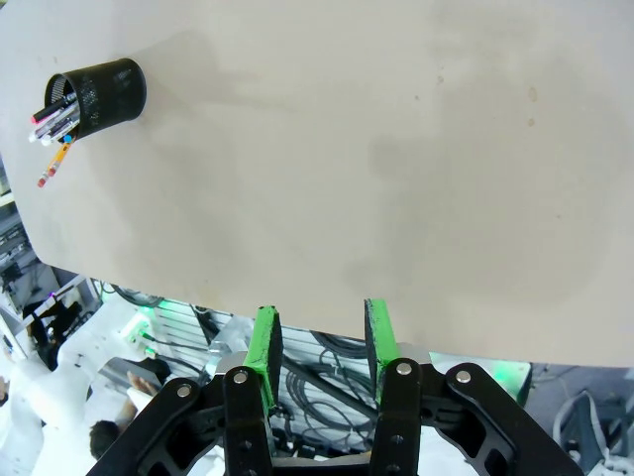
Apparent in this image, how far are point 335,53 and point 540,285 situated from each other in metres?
0.291

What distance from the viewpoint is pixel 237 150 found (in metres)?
0.355

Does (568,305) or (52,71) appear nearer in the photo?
(568,305)

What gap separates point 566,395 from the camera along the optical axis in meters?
1.262

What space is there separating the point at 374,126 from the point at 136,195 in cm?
33.4

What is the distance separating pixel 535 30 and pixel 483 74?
6.1 cm

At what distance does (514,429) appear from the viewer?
0.078m

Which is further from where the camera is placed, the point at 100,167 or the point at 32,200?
the point at 32,200

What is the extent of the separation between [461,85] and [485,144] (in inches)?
2.08

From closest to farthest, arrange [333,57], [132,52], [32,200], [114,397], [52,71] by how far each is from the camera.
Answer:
[333,57] → [132,52] → [52,71] → [32,200] → [114,397]

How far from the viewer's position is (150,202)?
0.441 meters

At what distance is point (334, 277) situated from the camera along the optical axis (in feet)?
1.286

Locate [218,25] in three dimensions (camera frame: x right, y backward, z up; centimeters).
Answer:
(-9.6, -29.3, 21.4)

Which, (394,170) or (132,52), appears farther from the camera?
(132,52)

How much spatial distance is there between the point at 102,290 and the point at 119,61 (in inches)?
28.58

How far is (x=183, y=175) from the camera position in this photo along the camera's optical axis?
1.301 ft

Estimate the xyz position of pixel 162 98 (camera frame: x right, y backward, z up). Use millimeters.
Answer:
(-174, -355, 166)

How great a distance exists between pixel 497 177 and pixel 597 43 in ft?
0.502

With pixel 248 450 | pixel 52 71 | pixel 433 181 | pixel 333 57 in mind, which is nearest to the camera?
pixel 248 450

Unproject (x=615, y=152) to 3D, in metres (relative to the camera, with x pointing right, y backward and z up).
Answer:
(0.255, -0.223, 0.080)

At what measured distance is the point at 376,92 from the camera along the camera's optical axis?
11.07 inches

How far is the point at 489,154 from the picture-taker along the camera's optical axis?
27.1 centimetres

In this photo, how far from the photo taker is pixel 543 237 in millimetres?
286
